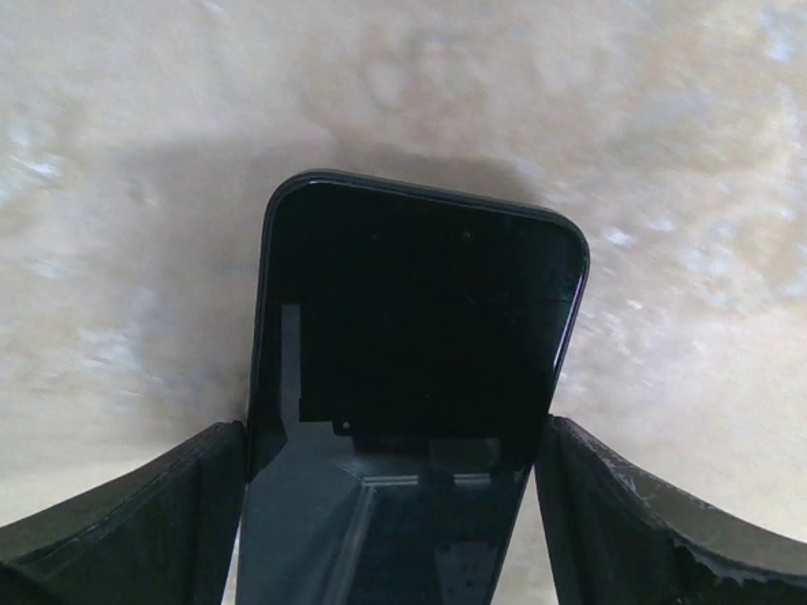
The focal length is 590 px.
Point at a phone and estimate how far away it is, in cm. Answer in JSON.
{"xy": [419, 287], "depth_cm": 12.7}
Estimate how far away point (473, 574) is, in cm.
15.9
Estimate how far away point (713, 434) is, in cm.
17.7
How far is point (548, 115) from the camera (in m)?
0.13
